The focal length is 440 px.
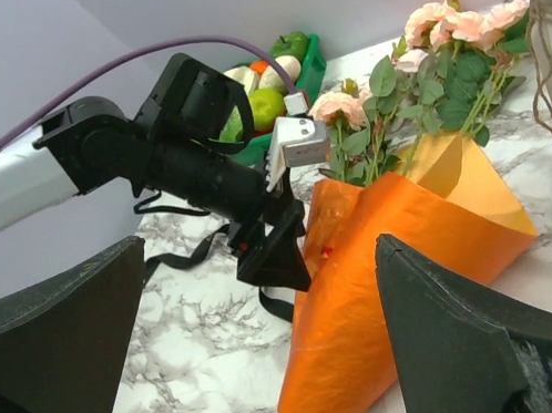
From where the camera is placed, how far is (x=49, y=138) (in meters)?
0.332

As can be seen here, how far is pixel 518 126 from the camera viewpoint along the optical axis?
487 millimetres

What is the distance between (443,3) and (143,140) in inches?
20.69

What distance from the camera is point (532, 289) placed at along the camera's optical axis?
0.390 m

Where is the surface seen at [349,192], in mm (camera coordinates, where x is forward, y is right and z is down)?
(497, 84, -17)

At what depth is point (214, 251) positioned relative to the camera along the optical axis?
71.3cm

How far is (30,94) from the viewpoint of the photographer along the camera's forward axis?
0.807 meters

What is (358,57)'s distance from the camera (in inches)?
30.07

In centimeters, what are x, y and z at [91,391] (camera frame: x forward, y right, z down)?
(10.8, -4.5, 4.5)

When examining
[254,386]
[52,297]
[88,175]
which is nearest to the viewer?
[52,297]

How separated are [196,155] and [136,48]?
685 millimetres

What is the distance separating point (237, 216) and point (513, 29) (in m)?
0.398

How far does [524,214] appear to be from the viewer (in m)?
0.426

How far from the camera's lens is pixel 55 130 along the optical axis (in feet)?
1.119

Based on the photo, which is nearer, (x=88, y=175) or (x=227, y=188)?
(x=88, y=175)

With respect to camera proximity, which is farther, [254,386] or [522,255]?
[254,386]

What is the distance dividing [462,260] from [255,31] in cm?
63.1

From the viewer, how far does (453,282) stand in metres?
0.098

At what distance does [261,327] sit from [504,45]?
45.3cm

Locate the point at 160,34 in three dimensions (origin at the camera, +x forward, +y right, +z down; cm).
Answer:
(90.0, -24.5, -36.3)

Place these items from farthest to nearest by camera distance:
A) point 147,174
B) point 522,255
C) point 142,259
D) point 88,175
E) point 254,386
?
1. point 254,386
2. point 522,255
3. point 147,174
4. point 88,175
5. point 142,259

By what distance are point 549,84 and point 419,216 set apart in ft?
0.436

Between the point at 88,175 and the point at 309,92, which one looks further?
the point at 309,92
